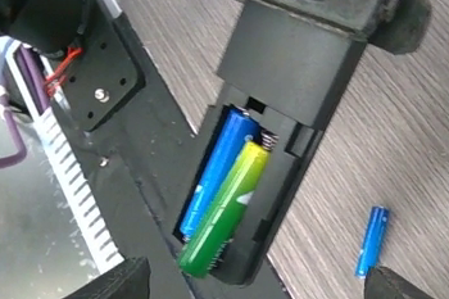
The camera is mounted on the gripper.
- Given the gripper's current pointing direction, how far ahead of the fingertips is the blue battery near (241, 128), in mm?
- 30 mm
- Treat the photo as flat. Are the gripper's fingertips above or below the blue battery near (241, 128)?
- below
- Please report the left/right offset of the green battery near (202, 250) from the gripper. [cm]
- left by 1.6 cm
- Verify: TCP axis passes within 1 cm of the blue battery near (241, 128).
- no
